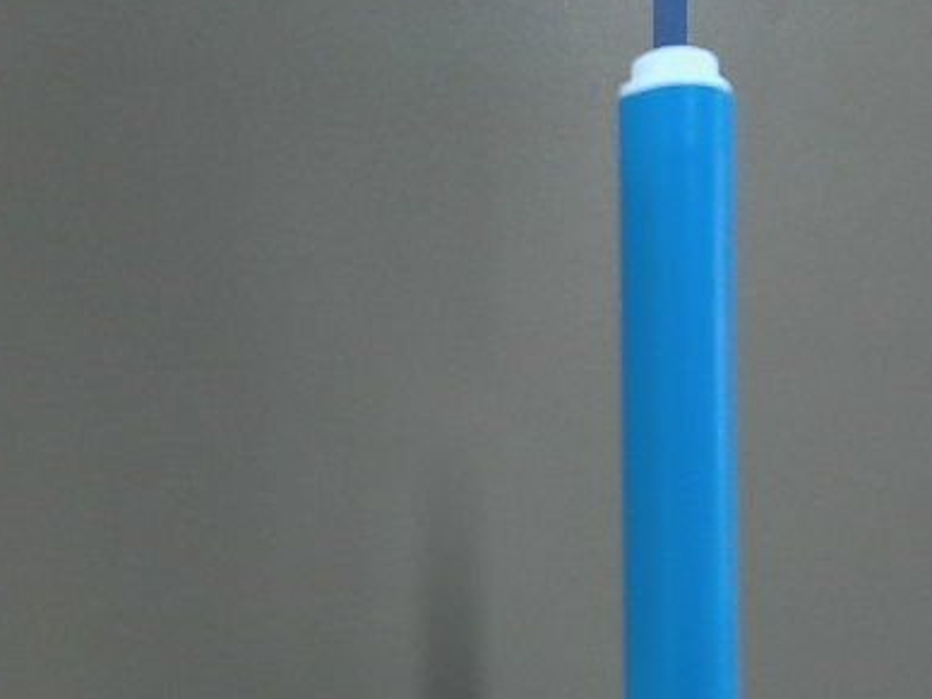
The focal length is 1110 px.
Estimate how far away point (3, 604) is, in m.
0.30
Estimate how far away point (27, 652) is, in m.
0.30
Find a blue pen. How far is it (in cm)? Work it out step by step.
Position in the image: (676, 97)
Endpoints: (626, 489), (734, 488)
Span in pixels = sqrt((734 - 626)^2 + (489 - 488)^2) = 108 px
Real span: about 1.2 cm
Depth = focal length * real span / span in pixels = 1110 * 1.2 / 108 = 12.3 cm
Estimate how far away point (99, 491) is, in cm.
30.4
